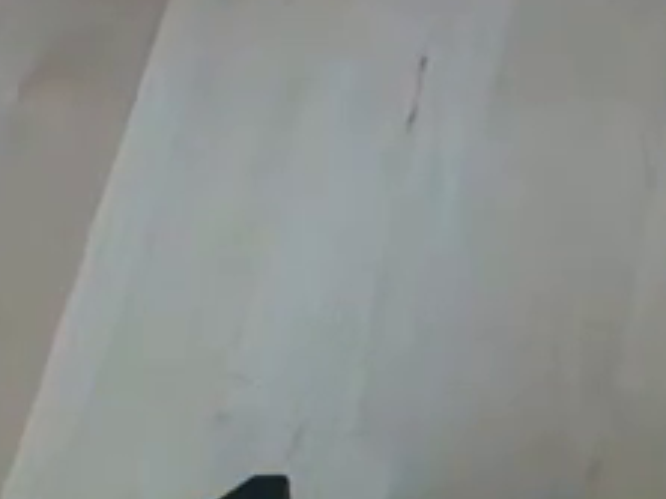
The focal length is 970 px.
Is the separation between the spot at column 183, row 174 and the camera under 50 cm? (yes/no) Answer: yes
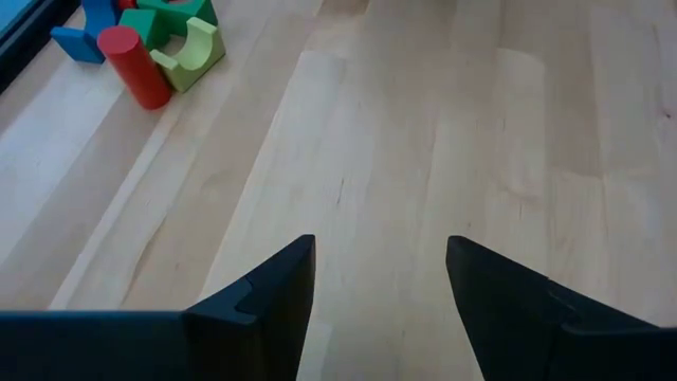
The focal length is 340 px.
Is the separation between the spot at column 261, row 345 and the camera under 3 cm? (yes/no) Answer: no
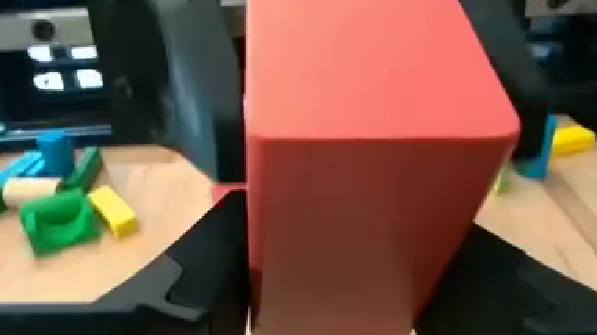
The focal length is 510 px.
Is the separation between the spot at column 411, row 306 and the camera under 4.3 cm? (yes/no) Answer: no
